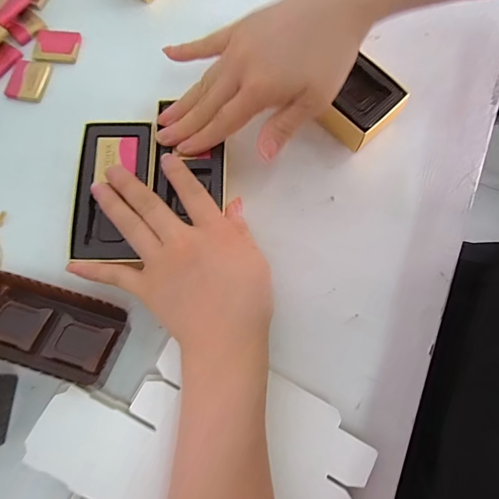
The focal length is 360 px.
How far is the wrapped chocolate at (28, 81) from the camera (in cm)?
33.2
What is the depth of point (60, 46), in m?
0.340
